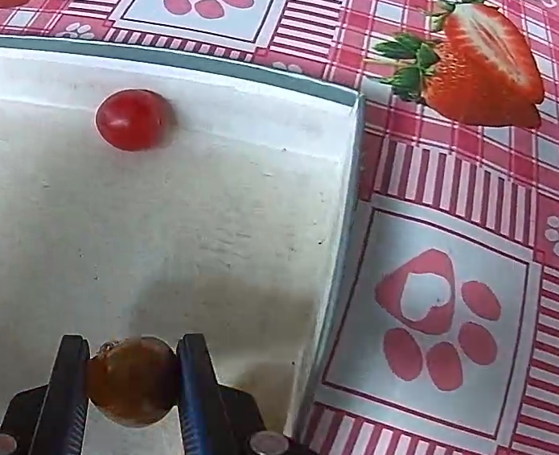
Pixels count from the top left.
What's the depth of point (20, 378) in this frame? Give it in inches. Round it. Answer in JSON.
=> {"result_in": 5}
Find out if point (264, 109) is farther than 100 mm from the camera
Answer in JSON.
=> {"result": true}
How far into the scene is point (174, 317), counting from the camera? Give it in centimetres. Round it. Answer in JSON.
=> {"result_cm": 15}
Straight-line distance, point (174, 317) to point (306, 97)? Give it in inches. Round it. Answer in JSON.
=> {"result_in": 3}
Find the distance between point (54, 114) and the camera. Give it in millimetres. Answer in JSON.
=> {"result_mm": 175}
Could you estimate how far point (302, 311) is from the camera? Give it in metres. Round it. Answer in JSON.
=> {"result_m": 0.15}
